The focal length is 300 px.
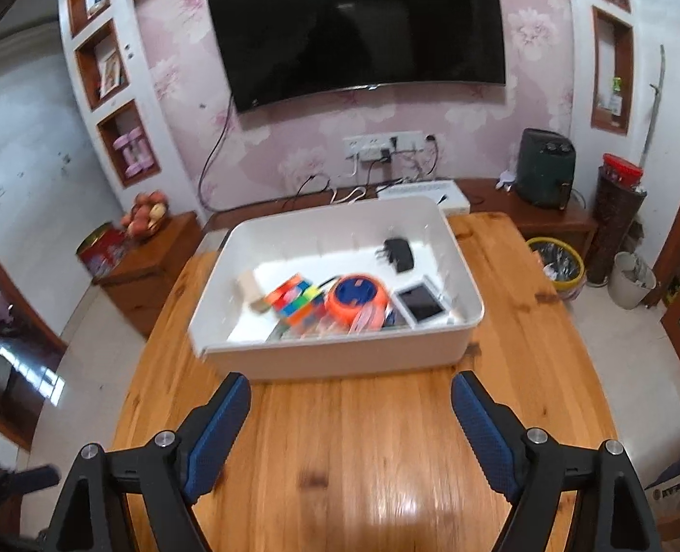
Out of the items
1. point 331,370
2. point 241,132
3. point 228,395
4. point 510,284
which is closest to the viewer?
point 228,395

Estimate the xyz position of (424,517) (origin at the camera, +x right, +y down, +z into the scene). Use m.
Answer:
(0.074, 0.213, 0.192)

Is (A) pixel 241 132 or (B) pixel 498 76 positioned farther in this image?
(A) pixel 241 132

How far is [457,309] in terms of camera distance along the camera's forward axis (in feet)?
1.091

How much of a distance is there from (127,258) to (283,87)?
950mm

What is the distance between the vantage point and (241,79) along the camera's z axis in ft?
3.016

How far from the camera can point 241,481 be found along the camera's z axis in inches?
9.56

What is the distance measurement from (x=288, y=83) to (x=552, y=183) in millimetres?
1062

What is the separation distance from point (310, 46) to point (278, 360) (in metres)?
1.070

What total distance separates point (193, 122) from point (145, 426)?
122.7 centimetres

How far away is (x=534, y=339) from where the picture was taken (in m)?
0.301

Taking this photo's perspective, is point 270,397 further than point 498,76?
No

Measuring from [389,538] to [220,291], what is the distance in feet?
1.148

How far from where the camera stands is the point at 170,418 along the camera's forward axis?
0.309m

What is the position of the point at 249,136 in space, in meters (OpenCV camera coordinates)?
(-0.389, -0.598, 1.136)

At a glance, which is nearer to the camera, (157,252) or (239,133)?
(157,252)

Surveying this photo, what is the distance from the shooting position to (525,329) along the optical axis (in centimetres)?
31.5

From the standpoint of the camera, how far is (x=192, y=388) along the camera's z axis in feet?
1.116

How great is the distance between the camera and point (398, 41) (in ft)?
2.645

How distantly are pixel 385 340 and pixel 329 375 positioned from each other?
88 millimetres

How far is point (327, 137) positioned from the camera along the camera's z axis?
1.143 m

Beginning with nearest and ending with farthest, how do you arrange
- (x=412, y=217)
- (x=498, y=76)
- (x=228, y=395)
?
1. (x=228, y=395)
2. (x=412, y=217)
3. (x=498, y=76)

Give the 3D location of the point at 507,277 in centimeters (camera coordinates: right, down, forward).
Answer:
(24.2, -0.1, 38.4)
